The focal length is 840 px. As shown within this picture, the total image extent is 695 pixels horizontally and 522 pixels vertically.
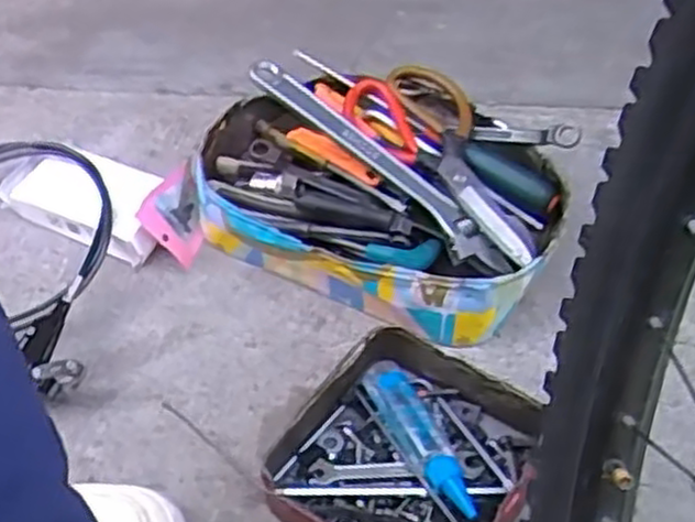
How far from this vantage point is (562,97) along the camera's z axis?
87.9cm

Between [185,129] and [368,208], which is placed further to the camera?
[185,129]

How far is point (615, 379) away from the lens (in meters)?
0.433

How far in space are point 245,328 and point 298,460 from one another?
133mm

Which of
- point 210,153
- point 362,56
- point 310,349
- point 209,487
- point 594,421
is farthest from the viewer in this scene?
point 362,56

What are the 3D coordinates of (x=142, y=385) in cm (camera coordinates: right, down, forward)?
(-16.1, 9.8, 65.6)

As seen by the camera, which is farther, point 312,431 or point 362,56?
point 362,56

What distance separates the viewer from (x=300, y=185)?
28.86 inches

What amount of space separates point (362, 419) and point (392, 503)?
74mm

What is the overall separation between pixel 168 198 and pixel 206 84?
0.739 ft

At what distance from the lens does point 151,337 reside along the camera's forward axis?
689 mm

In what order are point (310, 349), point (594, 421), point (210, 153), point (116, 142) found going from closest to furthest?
point (594, 421), point (310, 349), point (210, 153), point (116, 142)

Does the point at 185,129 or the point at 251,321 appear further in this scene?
the point at 185,129

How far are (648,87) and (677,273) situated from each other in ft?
0.285

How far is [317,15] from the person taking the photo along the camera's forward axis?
1.008 m

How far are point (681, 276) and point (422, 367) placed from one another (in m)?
0.264

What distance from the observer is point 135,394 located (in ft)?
2.132

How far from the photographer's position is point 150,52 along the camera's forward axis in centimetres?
97.2

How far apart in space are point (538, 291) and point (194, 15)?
62.7 cm

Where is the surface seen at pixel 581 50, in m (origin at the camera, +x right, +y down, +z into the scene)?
(0.268, -0.242, 0.980)

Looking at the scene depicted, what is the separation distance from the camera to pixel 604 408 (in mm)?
439

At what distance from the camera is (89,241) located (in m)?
0.743

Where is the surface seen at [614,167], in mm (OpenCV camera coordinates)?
(130, -45, 418)
